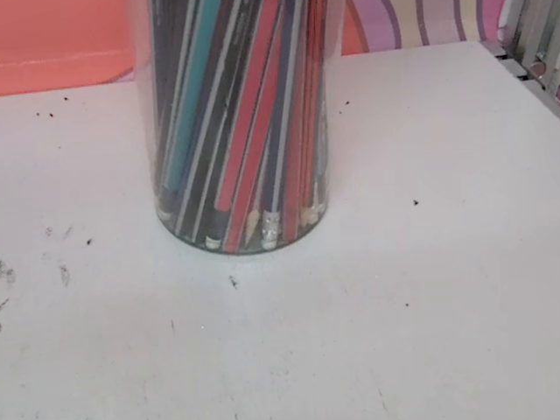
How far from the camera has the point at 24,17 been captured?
1.259ft

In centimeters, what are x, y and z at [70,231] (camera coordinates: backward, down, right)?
(-27.2, 1.1, -9.9)

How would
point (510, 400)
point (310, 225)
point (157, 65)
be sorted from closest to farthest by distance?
1. point (510, 400)
2. point (157, 65)
3. point (310, 225)

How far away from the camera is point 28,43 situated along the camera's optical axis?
392 millimetres

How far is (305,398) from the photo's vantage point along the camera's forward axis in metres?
0.207

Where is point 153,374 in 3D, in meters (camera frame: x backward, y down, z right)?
(-0.213, 0.058, -0.048)

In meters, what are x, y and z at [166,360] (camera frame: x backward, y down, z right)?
(-0.218, 0.055, -0.044)

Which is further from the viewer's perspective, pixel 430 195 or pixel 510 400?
pixel 430 195

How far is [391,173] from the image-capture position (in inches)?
12.19

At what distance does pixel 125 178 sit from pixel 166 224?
0.046m

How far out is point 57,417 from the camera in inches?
7.78

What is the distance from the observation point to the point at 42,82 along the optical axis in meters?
0.406

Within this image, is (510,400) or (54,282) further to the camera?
(54,282)

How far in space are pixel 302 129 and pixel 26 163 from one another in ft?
0.534

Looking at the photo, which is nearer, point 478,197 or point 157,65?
point 157,65

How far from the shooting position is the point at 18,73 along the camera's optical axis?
400mm

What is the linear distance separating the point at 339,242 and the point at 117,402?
0.390 ft

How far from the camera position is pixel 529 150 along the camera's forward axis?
1.064ft

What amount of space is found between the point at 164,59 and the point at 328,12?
6.4 centimetres

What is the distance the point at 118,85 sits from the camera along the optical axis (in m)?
0.379

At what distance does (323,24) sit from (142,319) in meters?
0.127

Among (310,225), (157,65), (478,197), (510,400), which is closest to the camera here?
(510,400)

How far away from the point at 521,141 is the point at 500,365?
0.151m
